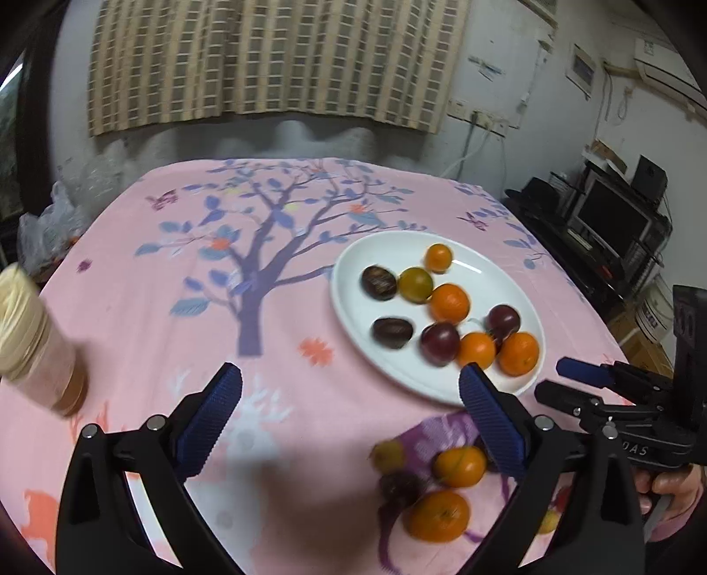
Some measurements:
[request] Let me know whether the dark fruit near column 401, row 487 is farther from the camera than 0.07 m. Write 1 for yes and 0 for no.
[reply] 1
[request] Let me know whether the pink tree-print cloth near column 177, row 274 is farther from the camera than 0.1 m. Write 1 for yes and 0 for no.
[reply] 1
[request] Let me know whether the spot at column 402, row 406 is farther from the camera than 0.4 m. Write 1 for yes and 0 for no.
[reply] 0
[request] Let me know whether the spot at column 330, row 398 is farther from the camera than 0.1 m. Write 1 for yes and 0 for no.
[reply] 1
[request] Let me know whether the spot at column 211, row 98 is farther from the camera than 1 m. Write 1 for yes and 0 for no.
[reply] 0
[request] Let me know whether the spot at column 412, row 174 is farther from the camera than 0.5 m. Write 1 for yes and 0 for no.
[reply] 1
